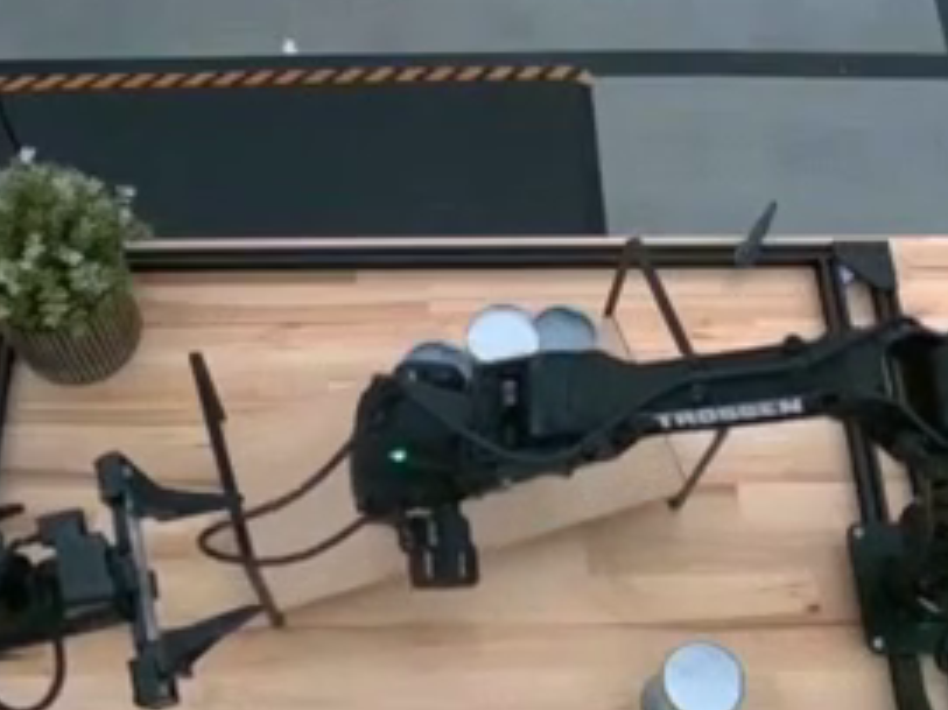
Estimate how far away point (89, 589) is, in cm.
71.6
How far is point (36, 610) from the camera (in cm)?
76.8
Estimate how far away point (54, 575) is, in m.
0.770
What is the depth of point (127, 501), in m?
0.803
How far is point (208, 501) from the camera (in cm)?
80.0
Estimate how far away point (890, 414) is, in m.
0.681
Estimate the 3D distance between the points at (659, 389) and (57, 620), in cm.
43.3
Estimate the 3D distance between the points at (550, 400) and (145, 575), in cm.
31.3
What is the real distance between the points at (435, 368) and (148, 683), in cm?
33.0
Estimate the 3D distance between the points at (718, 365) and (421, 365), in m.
0.264
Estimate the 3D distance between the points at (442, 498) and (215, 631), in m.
0.202
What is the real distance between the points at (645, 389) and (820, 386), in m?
0.106
